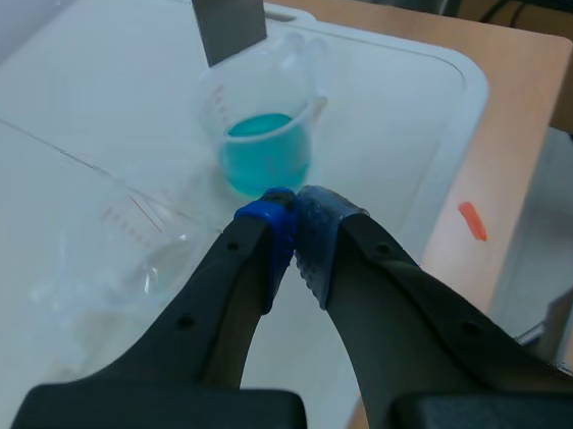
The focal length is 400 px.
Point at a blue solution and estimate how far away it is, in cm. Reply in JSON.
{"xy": [272, 161], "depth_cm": 31.1}
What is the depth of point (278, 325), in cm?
28.1
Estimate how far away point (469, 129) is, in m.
0.340
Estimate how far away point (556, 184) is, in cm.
131.3
